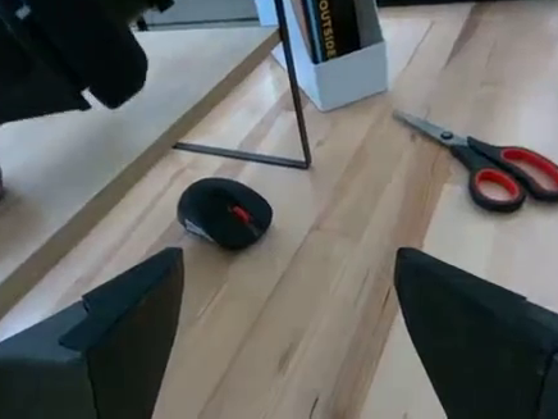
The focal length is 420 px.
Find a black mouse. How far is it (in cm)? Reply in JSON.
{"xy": [224, 212], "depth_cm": 37.1}
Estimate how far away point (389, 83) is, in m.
0.52
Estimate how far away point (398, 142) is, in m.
0.43
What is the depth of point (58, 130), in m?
0.30
